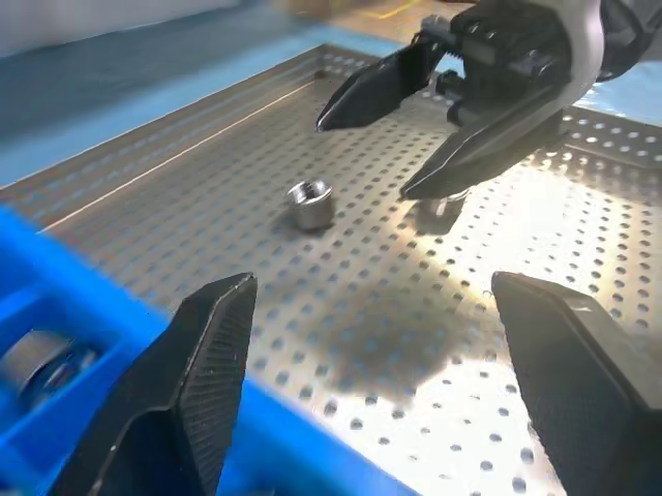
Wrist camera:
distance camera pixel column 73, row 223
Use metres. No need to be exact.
0.30 metres

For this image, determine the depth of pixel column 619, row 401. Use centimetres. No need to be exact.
6 centimetres

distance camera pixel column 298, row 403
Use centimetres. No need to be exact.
20 centimetres

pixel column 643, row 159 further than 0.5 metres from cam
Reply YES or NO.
NO

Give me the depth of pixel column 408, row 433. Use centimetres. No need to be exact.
19 centimetres

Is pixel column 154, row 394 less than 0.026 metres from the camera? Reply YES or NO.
NO

